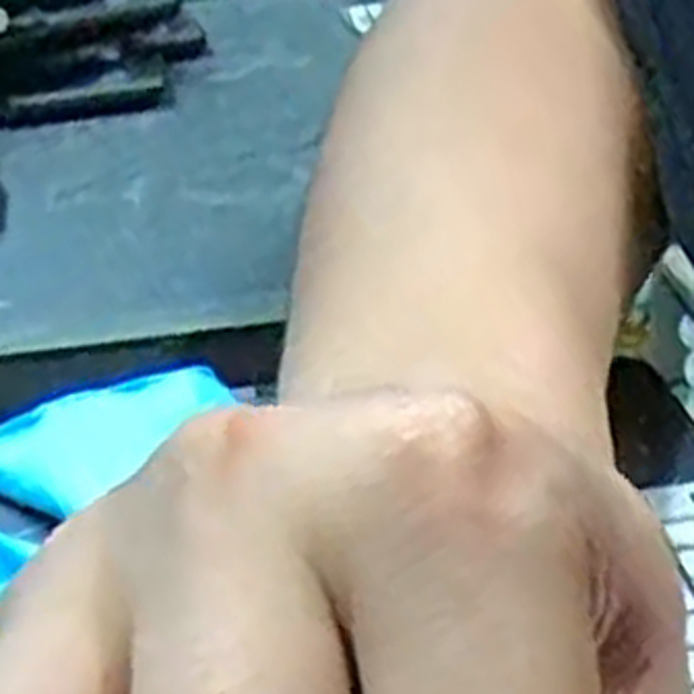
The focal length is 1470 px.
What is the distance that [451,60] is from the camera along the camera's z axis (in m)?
0.353

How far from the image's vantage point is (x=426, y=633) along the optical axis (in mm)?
134

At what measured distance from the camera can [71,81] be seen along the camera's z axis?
59.6cm

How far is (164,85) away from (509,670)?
0.504 meters

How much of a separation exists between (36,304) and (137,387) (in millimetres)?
93

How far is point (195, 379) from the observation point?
0.341 m

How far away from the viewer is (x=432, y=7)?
0.373m

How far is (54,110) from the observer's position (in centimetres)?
59.1

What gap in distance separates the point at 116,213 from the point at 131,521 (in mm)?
343

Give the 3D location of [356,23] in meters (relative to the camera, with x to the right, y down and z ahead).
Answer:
(0.004, -0.155, 0.725)

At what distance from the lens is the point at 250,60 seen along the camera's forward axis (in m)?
0.662

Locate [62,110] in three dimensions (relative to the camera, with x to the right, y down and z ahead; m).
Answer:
(-0.113, -0.094, 0.592)

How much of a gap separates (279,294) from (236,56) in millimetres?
294

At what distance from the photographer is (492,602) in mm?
133

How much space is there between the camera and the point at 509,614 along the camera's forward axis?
13.3 centimetres

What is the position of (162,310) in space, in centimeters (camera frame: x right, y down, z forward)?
(-5.0, -1.0, 39.9)

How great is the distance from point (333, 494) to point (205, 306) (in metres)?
0.260

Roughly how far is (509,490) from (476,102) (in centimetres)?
20.4
